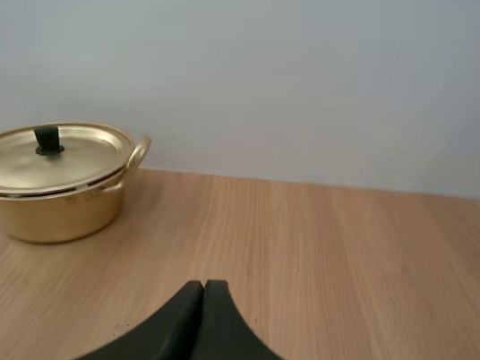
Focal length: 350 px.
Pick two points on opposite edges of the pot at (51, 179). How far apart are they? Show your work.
Physical span ≈ 12.1 cm
Edges: (54, 124), (54, 242)
Span in the image = 242 - 124 = 118 px
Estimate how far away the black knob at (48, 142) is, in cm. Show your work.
Physical span ≈ 2.9 cm
Edges: (47, 125), (50, 154)
Span in the image = √((50 - 47)² + (154 - 125)²) = 29 px
Depth = focal length × physical span / span in the image = 350 × 2.9 / 29 = 35.0 cm
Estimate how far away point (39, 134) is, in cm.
34.7
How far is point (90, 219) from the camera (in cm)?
35.6
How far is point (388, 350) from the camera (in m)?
0.277
